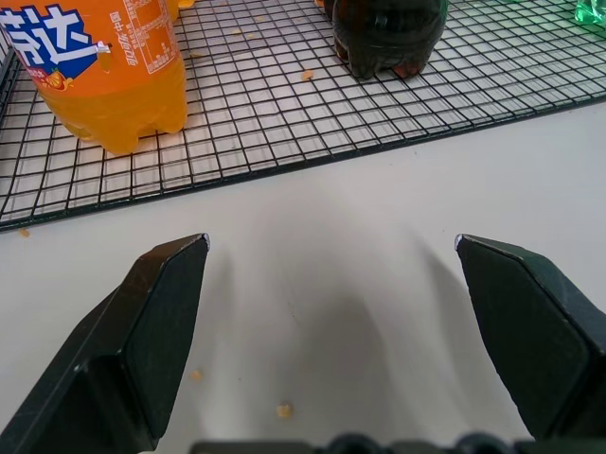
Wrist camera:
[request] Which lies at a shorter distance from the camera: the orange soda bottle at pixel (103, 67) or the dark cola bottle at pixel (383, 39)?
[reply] the orange soda bottle
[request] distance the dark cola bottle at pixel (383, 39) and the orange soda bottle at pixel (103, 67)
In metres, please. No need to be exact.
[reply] 0.14 metres
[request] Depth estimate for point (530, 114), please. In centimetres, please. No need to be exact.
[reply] 20 centimetres
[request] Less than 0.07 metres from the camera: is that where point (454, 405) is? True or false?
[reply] false
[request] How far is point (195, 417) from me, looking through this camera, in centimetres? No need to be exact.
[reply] 11 centimetres
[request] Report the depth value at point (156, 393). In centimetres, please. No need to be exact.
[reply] 7 centimetres
